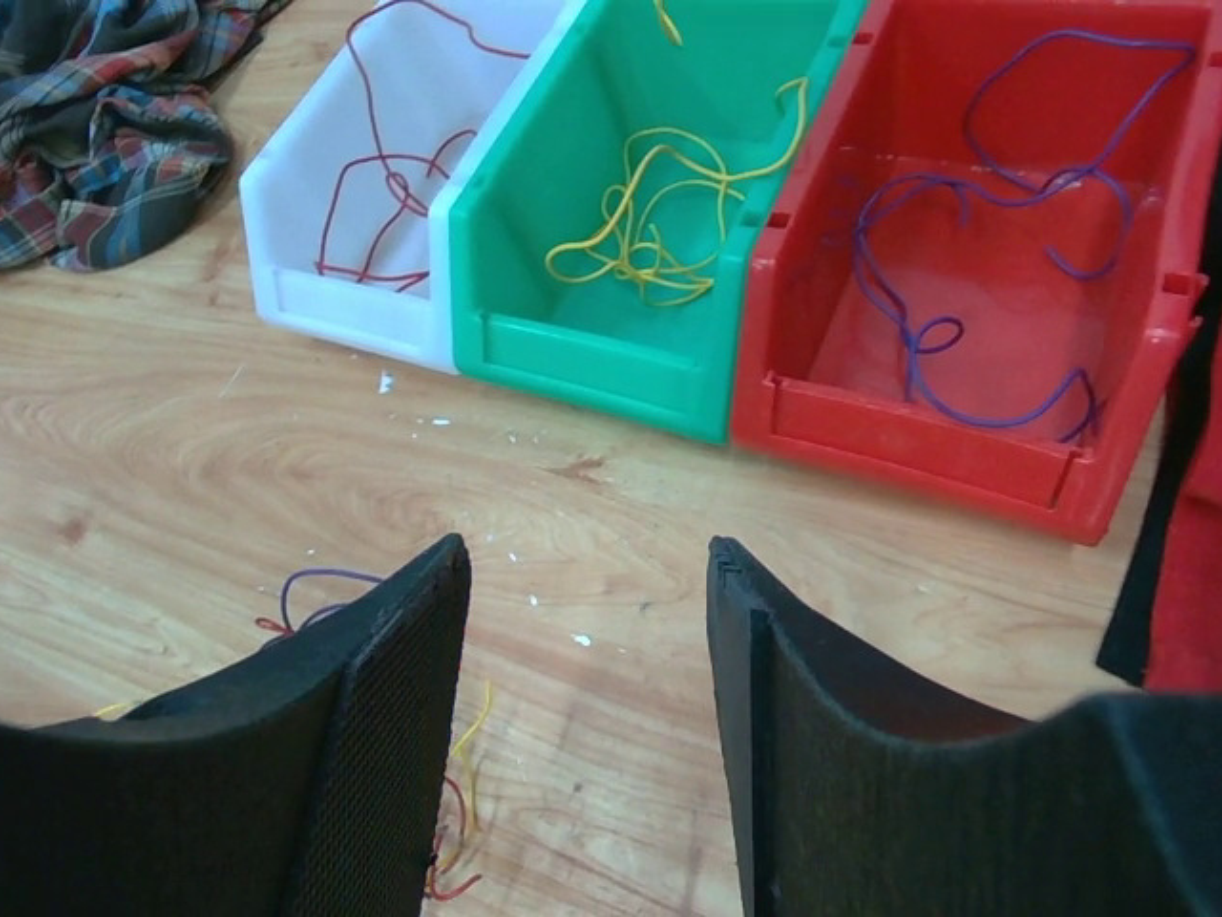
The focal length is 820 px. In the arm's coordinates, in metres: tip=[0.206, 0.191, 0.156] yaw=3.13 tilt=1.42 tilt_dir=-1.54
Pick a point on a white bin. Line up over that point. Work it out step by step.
White bin: pixel (447, 86)
Where the gripper would land: (730, 736)
Error right in the picture ≈ -0.124 m
Error up in the picture ≈ 0.333 m
Picture right, in the arm's axes = (cos(yaw), sin(yaw)) = (cos(3.13), sin(3.13)) = (-1.000, 0.012)
Picture up, in the arm's axes = (-sin(yaw), cos(yaw)) = (-0.012, -1.000)
Move = error right × picture right + error up × picture up = -0.124 × (-1.000, 0.012) + 0.333 × (-0.012, -1.000) = (0.120, -0.334) m
New position = tip + move = (0.206, 0.191) + (0.120, -0.334) = (0.326, -0.143) m
Distance to move = √(0.120² + (-0.334)²) = 0.355 m
Already lined up (within 0.02 m)? 0.355 ≥ 0.02, so no
